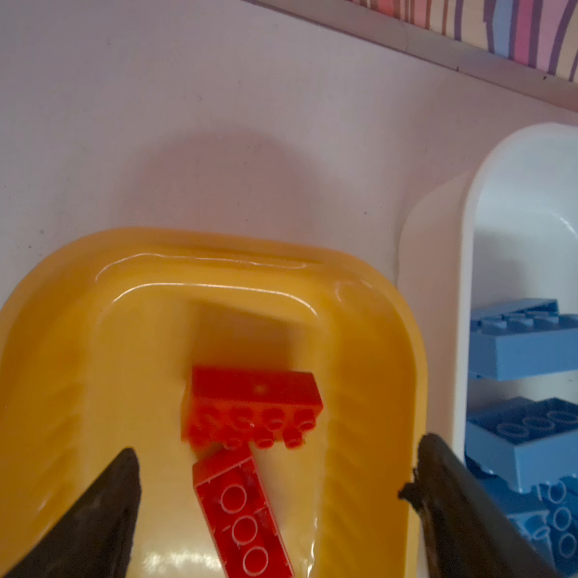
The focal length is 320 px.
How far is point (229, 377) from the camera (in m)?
0.160
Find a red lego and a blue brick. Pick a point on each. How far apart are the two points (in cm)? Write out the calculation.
Red lego: pixel (226, 482), depth ≈ 15.8 cm
Blue brick: pixel (532, 442), depth ≈ 15.3 cm
Gap across the image ≈ 14.7 cm
Depth gap = 15.8 - 15.3 = 0.5 cm
Total distance = √(gap across the image² + depth gap²) = √(14.7² + 0.5²) = 14.7 cm
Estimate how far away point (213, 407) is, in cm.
14.6
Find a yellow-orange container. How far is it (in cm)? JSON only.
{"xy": [139, 304], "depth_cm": 17.4}
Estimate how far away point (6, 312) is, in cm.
10.8
